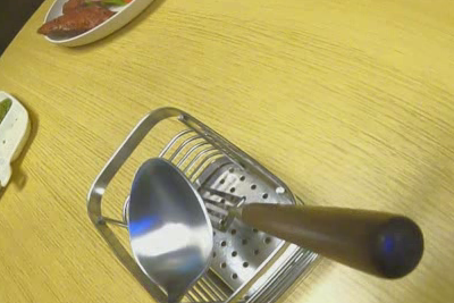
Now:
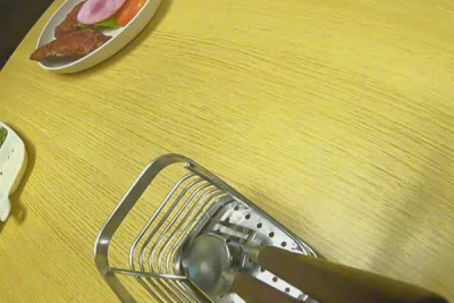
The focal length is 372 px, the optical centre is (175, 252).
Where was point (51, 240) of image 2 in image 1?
[50, 205]
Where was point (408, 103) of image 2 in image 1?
[404, 78]
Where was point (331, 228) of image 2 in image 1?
[323, 192]
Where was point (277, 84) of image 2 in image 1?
[277, 57]
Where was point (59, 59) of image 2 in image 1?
[65, 33]
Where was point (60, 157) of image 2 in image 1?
[62, 125]
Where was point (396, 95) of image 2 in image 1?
[393, 70]
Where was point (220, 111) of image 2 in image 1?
[220, 82]
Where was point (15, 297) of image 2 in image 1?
[11, 263]
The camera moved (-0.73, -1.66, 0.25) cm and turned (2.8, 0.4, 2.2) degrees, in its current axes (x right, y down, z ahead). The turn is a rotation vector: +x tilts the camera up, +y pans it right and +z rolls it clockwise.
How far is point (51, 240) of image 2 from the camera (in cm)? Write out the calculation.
Same point in image 1: (50, 205)
Lens distortion: too large to triangulate
Depth ≈ 35.0 cm
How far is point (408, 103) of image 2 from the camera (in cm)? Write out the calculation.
Same point in image 1: (404, 78)
Lens distortion: too large to triangulate
Depth ≈ 18.8 cm
